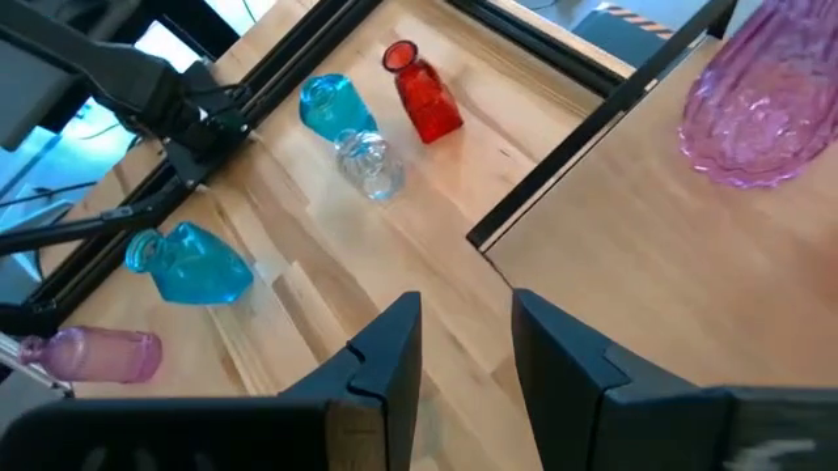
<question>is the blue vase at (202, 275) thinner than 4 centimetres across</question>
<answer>no</answer>
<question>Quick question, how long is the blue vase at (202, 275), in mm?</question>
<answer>122 millimetres</answer>
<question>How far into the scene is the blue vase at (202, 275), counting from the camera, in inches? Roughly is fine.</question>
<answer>18 inches</answer>
